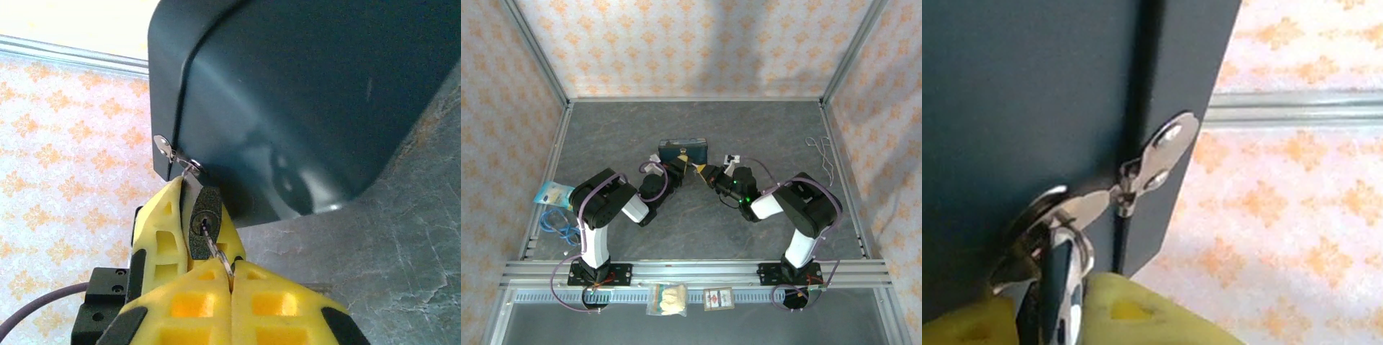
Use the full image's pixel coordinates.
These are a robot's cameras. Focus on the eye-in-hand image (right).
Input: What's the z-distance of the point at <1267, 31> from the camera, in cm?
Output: 74 cm
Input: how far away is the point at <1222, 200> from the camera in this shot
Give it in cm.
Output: 82 cm
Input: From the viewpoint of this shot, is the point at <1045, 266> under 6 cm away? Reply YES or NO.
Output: NO
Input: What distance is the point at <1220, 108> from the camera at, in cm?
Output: 85 cm
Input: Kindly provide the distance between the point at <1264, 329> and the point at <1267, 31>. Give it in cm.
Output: 33 cm
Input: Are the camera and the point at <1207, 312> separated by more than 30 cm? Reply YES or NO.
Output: YES
